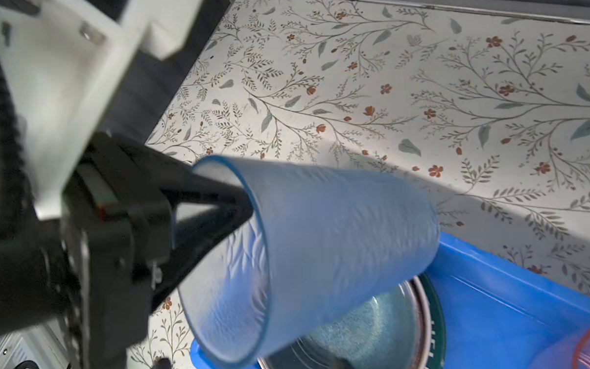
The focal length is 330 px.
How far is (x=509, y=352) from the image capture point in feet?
1.170

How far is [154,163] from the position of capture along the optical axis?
0.423ft

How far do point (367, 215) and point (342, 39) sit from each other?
47.8cm

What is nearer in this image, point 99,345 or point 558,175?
point 99,345

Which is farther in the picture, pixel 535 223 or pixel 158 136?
pixel 158 136

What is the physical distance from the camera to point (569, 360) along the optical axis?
0.234 m

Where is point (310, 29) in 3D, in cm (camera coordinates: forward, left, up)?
(61.1, -2.2, 26.4)

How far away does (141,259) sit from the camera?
0.098m

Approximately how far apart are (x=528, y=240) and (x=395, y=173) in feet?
0.510

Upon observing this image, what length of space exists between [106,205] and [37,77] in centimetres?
4.5

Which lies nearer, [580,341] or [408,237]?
[408,237]

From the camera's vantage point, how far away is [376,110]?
509 mm

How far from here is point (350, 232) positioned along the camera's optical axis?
0.157 metres

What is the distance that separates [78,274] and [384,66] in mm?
524

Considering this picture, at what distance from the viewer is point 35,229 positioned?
9.6 cm

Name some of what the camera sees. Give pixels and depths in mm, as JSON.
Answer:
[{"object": "translucent blue tumbler", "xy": [308, 248], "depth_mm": 137}, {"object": "plastic bin", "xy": [513, 309], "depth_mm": 369}]

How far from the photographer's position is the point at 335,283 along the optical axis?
14.9 centimetres

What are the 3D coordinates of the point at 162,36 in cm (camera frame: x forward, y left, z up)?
(10.3, 4.4, 4.5)
